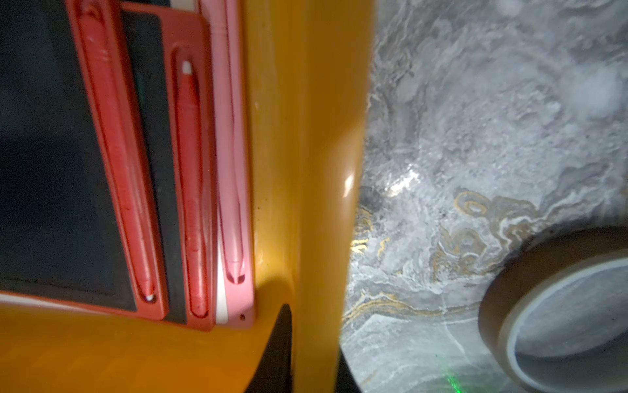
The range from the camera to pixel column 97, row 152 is 4.0 in.
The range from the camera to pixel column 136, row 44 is 3.4 in.
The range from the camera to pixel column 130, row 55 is 3.5 in.
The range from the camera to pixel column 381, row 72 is 3.5 in.
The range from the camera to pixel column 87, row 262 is 4.9 in.
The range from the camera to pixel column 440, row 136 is 3.7 in.
